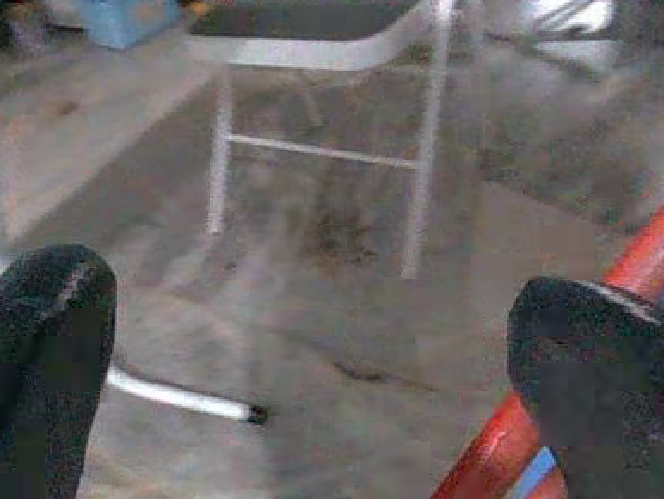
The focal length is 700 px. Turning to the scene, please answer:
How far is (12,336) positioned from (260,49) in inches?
40.83

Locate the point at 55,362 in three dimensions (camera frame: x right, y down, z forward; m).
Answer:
(-0.030, 0.012, 0.073)

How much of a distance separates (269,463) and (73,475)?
2.924 feet

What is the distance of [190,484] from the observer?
92.5cm

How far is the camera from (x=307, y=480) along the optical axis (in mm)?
909

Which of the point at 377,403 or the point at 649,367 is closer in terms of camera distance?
the point at 649,367

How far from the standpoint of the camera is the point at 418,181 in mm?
1148

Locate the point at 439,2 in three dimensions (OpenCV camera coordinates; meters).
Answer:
(0.164, -0.387, 1.109)

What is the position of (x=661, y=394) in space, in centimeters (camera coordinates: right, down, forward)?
(3.2, 1.4, 7.1)

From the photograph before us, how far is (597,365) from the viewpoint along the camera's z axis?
0.270 ft

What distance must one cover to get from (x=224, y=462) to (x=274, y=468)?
7.2 cm

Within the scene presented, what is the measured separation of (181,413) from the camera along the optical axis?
40.03 inches

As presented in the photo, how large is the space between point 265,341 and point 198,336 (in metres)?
0.119

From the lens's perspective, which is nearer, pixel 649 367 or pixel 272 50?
pixel 649 367

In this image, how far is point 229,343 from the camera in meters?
1.115

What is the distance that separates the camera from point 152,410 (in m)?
1.027

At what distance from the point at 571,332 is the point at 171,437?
3.178 feet

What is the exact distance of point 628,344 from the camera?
0.079m

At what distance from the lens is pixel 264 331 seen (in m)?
1.127

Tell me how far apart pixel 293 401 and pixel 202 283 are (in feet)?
1.106

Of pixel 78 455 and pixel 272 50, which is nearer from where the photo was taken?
pixel 78 455
